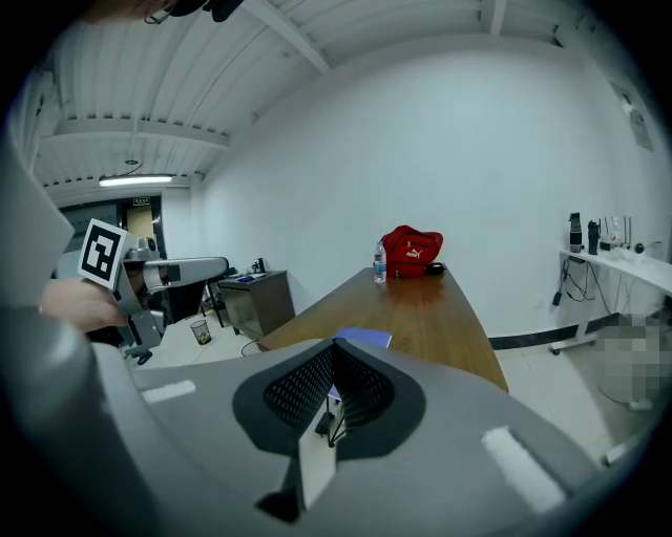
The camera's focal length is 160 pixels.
Question: What's the distance from my viewpoint to the spot at pixel (309, 133)? In m, please.
Answer: 1.21

Question: Need depth of the spot at pixel (228, 132) from the camera. In m, please.
Answer: 1.73

Question: Can you see whether the spot at pixel (411, 314) or the spot at pixel (457, 238) is farther from the camera?
Answer: spot at pixel (457, 238)

